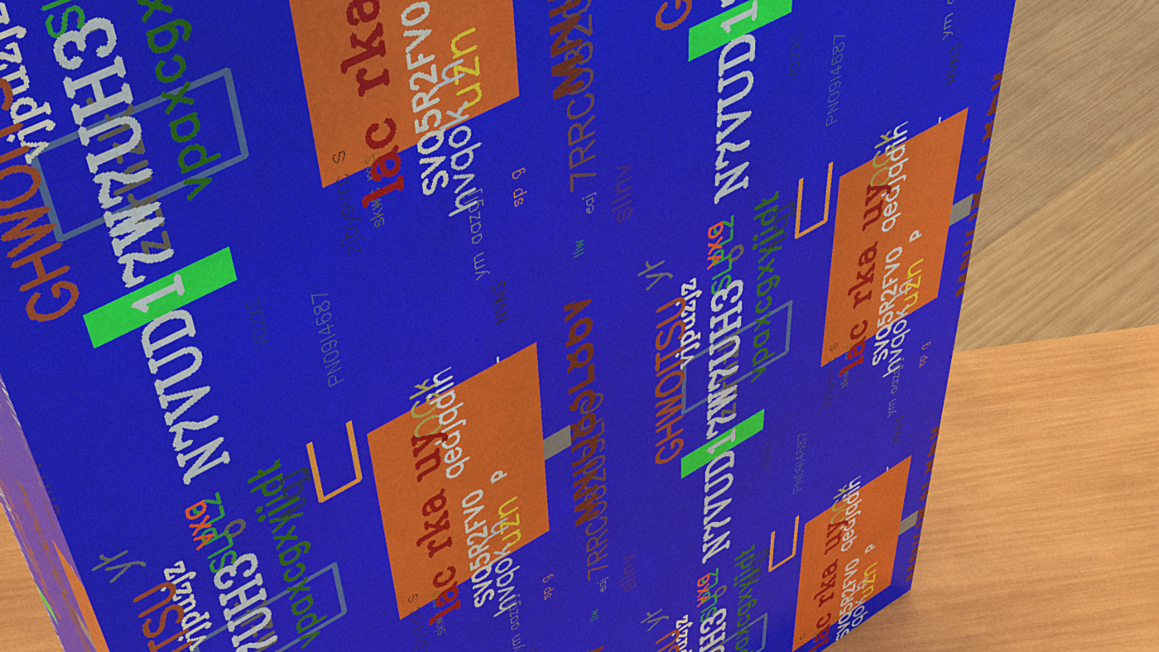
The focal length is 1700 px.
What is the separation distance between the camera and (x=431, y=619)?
30.9cm

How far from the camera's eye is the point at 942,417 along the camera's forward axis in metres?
0.48

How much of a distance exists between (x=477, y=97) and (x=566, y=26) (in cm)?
1.7

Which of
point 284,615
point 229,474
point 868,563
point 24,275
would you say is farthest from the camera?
point 868,563

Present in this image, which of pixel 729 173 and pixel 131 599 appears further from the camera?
pixel 729 173

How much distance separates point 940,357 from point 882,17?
107 mm

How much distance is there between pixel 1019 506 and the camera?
45.6 centimetres

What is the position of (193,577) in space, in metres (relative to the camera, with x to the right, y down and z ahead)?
(-0.059, 0.039, 0.262)

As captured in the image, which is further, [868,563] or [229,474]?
[868,563]

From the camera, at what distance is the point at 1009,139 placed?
6.951 ft

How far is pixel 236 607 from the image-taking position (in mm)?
272

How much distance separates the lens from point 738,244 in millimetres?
301

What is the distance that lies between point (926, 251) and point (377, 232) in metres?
0.14

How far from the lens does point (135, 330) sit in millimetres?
226

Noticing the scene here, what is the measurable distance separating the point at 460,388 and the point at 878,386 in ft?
0.40

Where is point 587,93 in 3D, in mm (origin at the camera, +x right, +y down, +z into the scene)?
(1, -35, 254)

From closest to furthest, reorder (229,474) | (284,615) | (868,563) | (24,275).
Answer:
(24,275) < (229,474) < (284,615) < (868,563)

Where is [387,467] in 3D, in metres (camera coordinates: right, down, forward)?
(-0.031, 0.023, 0.276)

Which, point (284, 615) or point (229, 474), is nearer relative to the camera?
point (229, 474)

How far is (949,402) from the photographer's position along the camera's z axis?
19.05 inches

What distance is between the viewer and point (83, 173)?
0.21 m

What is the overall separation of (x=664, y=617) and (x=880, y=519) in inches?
2.66

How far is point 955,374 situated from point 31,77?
1.133 feet
